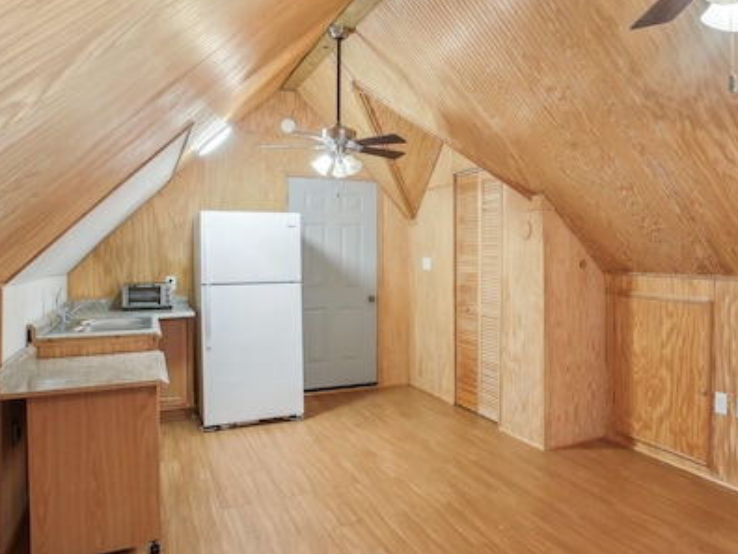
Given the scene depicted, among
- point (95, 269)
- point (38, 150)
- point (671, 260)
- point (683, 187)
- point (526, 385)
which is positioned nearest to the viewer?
point (38, 150)

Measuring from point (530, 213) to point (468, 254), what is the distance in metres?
1.12

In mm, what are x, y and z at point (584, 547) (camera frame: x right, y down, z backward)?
(1050, 1311, -2822)

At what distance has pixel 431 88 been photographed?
12.4 feet

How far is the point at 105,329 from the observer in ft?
13.0

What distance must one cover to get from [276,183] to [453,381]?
2.53 metres

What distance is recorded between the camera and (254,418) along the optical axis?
5085 mm

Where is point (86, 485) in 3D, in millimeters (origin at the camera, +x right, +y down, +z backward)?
(-1252, 939, -2947)

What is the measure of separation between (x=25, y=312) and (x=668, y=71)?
359 cm

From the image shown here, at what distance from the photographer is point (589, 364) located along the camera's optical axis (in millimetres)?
4275

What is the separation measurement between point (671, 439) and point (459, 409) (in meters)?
1.97

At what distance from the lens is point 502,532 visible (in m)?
3.02

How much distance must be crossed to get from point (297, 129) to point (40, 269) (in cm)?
285

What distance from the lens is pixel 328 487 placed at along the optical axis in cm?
372

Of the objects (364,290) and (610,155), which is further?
(364,290)

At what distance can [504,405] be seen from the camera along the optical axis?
462cm

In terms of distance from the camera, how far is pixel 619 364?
422 cm

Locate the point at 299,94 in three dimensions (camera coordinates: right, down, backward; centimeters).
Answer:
(-66, -181, -596)

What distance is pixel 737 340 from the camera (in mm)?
3303

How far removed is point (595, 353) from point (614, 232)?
1.02 m

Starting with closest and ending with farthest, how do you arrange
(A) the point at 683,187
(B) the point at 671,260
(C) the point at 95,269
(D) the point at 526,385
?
1. (A) the point at 683,187
2. (B) the point at 671,260
3. (D) the point at 526,385
4. (C) the point at 95,269

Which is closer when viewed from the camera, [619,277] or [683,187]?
[683,187]
